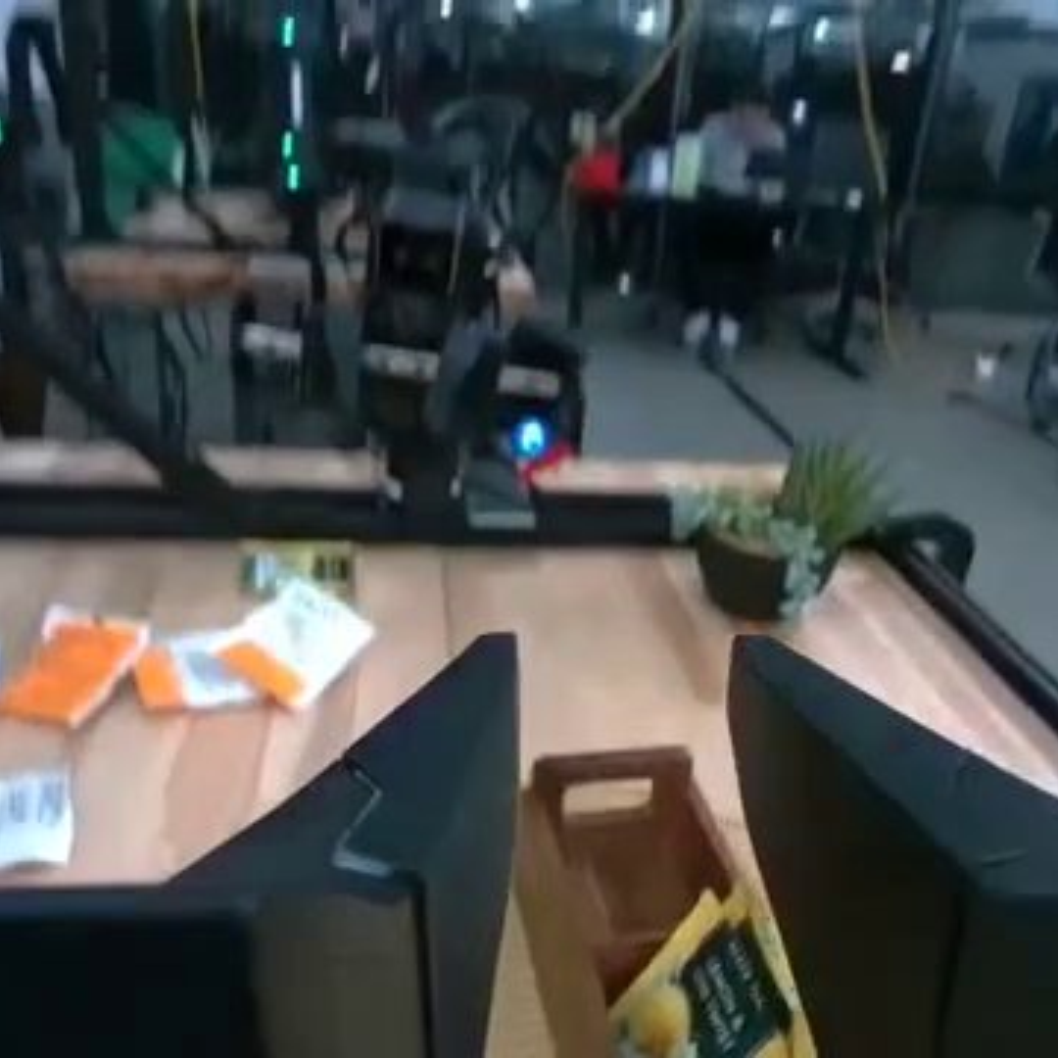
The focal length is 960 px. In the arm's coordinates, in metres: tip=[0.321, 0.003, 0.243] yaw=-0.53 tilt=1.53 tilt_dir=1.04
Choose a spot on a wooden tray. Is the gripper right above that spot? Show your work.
Wooden tray: at (621, 853)
Spot straight below the gripper: below the image
Offset right in the image ≈ 0.030 m
Offset up in the image ≈ 0.237 m
Image right, in the arm's axes = (cos(yaw), sin(yaw)) = (cos(-0.53), sin(-0.53)) = (0.863, -0.506)
Image up, in the arm's axes = (-sin(yaw), cos(yaw)) = (0.506, 0.863)
Move = offset right × image right + offset up × image up = 0.030 × (0.863, -0.506) + 0.237 × (0.506, 0.863) = (0.146, 0.189) m
Goal = tip + move = (0.321, 0.003) + (0.146, 0.189) = (0.467, 0.192) m
Length of the move = √(0.146² + 0.189²) = 0.239 m
Lined up (within 0.02 m)? 0.239 ≥ 0.02, so no
